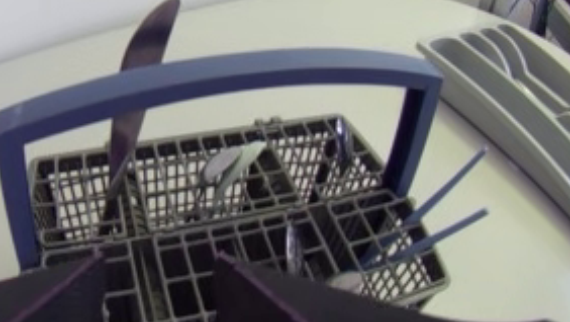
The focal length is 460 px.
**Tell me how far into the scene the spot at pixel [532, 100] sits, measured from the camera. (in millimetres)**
548

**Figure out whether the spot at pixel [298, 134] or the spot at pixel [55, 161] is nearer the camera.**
spot at pixel [55, 161]

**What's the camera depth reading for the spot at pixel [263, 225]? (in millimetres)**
248

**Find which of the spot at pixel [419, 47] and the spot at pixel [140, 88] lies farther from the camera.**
spot at pixel [419, 47]

